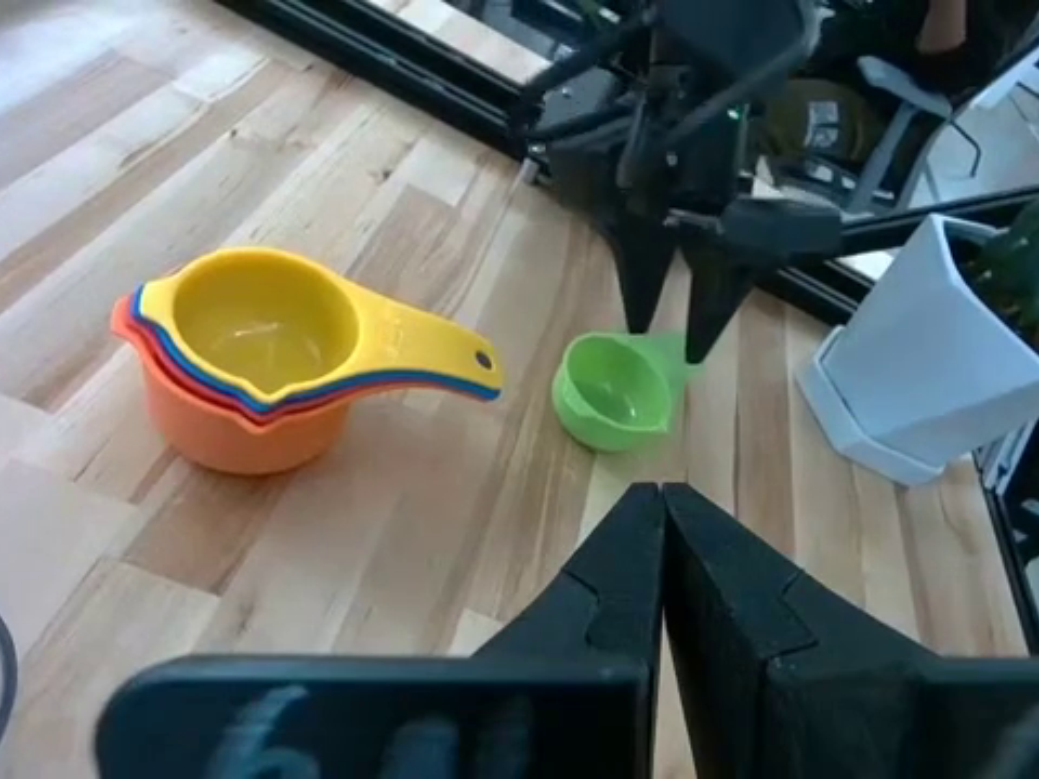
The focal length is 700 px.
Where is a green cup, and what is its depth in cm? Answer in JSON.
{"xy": [624, 371], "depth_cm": 40.6}
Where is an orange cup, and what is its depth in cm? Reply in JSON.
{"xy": [239, 446], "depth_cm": 26.6}
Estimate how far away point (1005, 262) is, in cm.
41.7
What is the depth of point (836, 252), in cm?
34.4
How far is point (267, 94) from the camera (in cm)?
44.8
